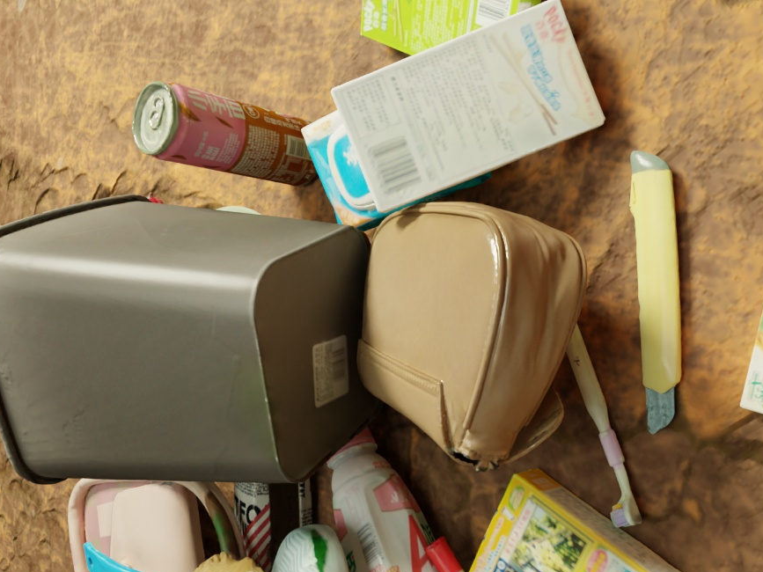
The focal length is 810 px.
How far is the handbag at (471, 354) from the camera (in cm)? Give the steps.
Opposite edges: (476, 202), (476, 469)
Actual size parallel to the image plane ≈ 17.0 cm
Size in the image = 469 - 202 = 267 px
Distance from the camera = focal length · actual size / size in the image = 810 · 17.0 / 267 = 51.6 cm
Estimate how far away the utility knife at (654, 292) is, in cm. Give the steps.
Opposite edges: (645, 151), (665, 428)
Actual size parallel to the image plane ≈ 17.1 cm
Size in the image = √((665 - 645)² + (428 - 151)²) = 278 px
Distance from the camera = focal length · actual size / size in the image = 810 · 17.1 / 278 = 49.8 cm
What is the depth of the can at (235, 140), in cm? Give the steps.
Opposite edges: (132, 120), (309, 155)
Actual size parallel to the image plane ≈ 14.5 cm
Size in the image = √((309 - 132)² + (155 - 120)²) = 180 px
Distance from the camera = focal length · actual size / size in the image = 810 · 14.5 / 180 = 65.2 cm
